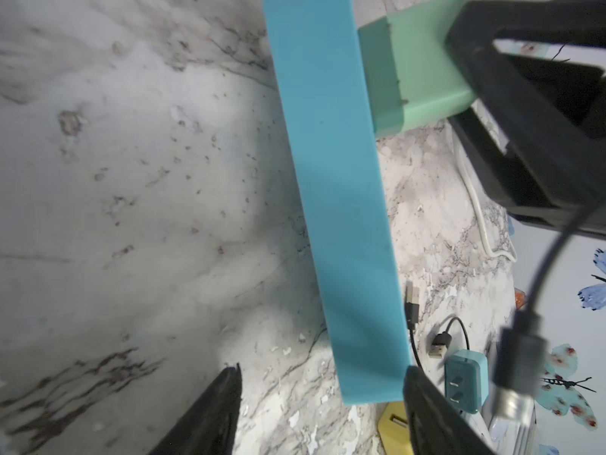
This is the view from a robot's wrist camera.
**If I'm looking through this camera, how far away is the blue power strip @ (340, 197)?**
9.3 centimeters

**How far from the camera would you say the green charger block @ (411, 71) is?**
9.8 centimeters

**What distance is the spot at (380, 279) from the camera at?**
9.6 centimeters

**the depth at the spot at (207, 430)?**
6.8 centimeters

